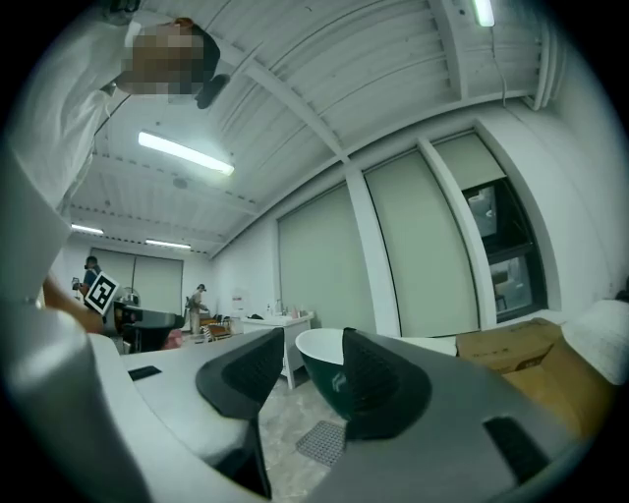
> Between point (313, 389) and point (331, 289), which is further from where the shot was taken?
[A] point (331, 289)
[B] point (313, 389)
A
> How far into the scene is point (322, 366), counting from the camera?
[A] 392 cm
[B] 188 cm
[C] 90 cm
C
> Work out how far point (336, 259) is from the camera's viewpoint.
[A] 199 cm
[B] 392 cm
A
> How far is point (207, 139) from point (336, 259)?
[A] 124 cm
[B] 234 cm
B
